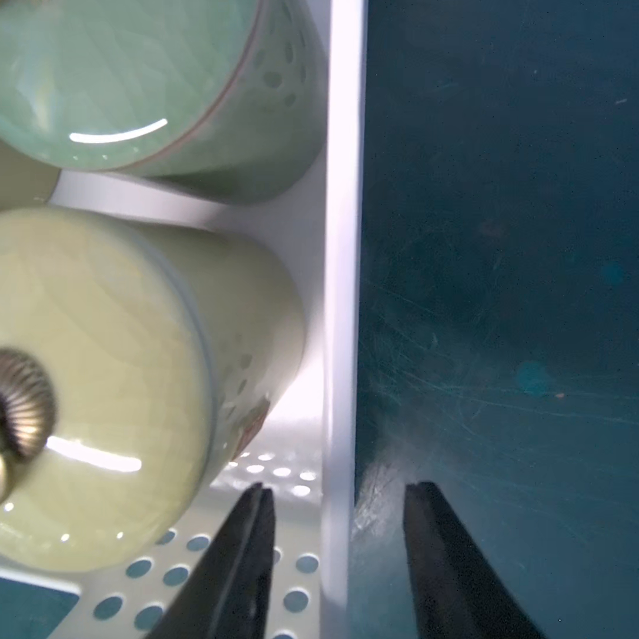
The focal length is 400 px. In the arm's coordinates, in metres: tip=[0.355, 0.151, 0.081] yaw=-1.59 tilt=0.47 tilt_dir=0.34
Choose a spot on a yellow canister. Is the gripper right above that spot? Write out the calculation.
Yellow canister: pixel (85, 353)
Where the gripper would land: (332, 518)
Gap right in the image ≈ -0.047 m
Gap up in the image ≈ 0.039 m
Image right, in the arm's axes = (cos(yaw), sin(yaw)) = (cos(-1.59), sin(-1.59)) = (-0.019, -1.000)
Image up, in the arm's axes = (-sin(yaw), cos(yaw)) = (1.000, -0.019)
Move = gap right · image right + gap up · image up = -0.047 · (-0.019, -1.000) + 0.039 · (1.000, -0.019) = (0.040, 0.046) m
Target = tip + move = (0.355, 0.151) + (0.040, 0.046) = (0.395, 0.197) m
Distance to move = √(0.040² + 0.046²) = 0.061 m
Lined up (within 0.02 m)? 0.061 ≥ 0.02, so no
